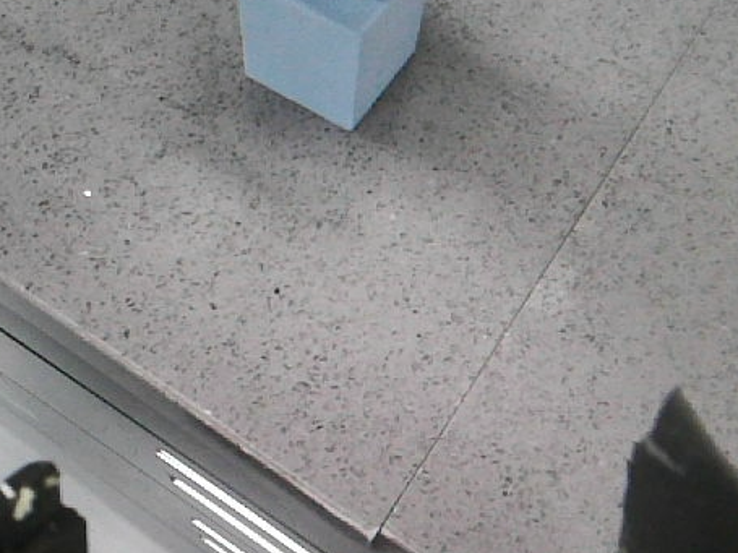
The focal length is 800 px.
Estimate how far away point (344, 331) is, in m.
0.317
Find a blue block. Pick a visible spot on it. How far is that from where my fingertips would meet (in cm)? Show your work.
Where the fingertips would meet: at (352, 513), depth ≈ 11.7 cm
Blue block: at (328, 46), depth ≈ 32.3 cm
Forward = object depth - fingertip depth = 32.3 - 11.7 = 20.6 cm
Right of the fingertips ≈ -0.5 cm
Down from the fingertips ≈ -13.2 cm
Total distance = sqrt(forward^2 + right^2 + down^2) = sqrt(20.6^2 + (-0.5)^2 + (-13.2)^2) = 24.5 cm
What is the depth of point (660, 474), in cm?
10.3
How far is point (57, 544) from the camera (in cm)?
10.6
